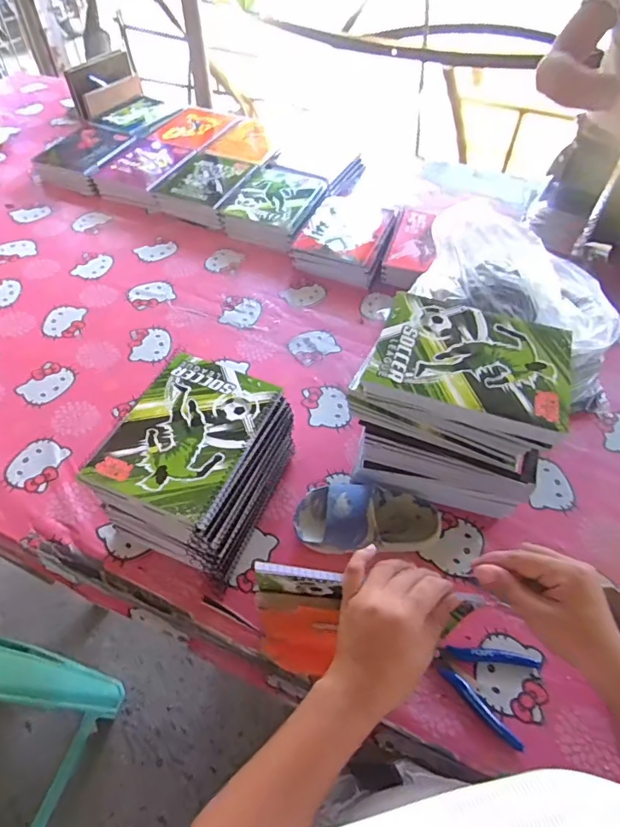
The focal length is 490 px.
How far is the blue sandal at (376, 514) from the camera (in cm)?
60.3
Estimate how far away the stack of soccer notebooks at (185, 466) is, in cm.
59.7
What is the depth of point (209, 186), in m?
1.054
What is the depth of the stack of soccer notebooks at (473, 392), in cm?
59.5
